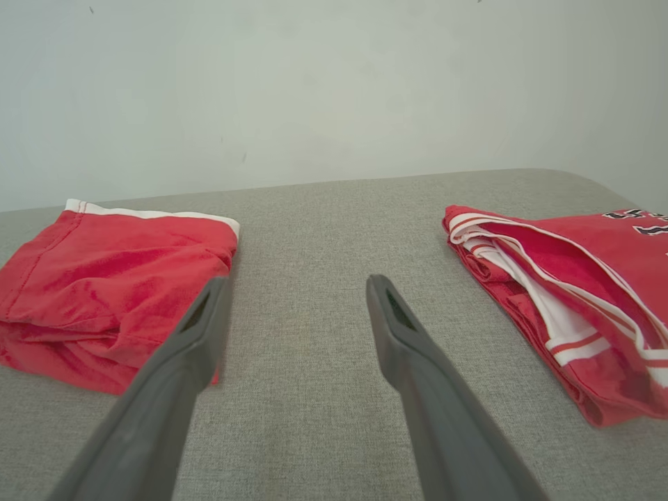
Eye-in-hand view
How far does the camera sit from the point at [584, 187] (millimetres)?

441

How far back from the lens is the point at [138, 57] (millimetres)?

532

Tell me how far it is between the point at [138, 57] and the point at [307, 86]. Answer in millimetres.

273

